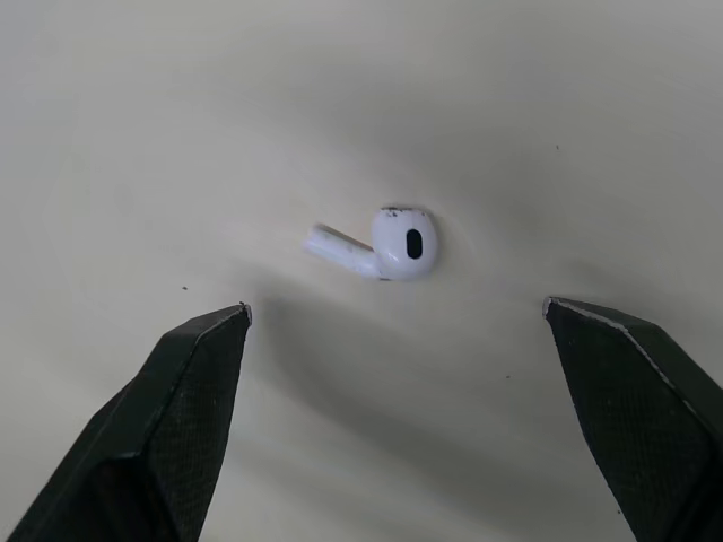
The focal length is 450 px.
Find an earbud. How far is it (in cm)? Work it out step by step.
Location: (402, 254)
Edges: (305, 243), (437, 243)
Apparent span = 437 - 305 = 132 px
Physical span ≈ 3.1 cm
Distance = focal length · physical span / apparent span = 450 · 3.1 / 132 = 10.6 cm
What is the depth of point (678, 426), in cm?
6.1
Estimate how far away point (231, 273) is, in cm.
11.0
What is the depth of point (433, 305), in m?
0.106
